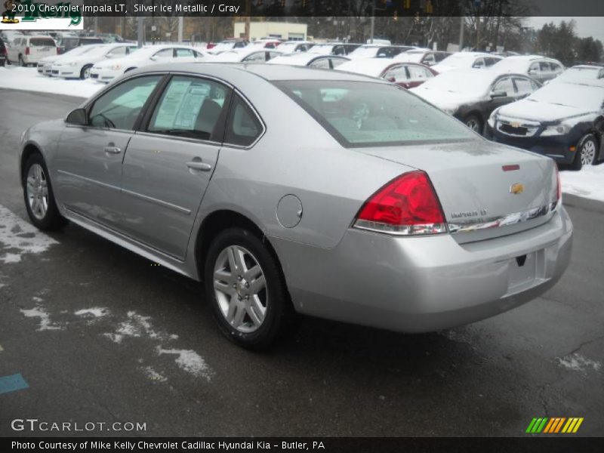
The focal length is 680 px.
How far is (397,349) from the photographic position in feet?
12.8

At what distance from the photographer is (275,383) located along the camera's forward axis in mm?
3389

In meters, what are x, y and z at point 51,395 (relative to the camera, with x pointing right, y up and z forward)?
(-1.17, -0.79, 3.17)

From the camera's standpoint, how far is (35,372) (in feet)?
11.1

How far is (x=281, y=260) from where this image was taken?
3410 millimetres

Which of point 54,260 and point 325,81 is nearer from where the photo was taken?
point 325,81

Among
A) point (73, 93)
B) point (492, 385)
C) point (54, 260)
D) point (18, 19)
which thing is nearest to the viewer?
point (492, 385)

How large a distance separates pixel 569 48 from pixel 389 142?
64973 mm

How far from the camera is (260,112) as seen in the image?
3.78 meters

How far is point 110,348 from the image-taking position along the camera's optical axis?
370 cm

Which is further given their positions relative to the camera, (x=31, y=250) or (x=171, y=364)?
(x=31, y=250)

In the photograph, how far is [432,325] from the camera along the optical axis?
3135mm

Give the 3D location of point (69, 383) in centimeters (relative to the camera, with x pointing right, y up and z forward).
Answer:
(-112, -76, 328)

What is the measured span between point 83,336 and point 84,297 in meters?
0.66

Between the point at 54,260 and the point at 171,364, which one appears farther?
the point at 54,260

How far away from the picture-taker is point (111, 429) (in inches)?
115

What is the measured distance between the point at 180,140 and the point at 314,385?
5.66 feet

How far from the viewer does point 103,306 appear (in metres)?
4.31

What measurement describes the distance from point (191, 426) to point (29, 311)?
174cm

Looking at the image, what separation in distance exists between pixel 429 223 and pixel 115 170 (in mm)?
2426

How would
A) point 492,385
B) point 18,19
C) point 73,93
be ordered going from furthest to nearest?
point 18,19
point 73,93
point 492,385

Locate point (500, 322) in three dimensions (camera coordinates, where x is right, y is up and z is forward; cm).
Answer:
(127, -61, 434)

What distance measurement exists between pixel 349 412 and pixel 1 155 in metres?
8.54
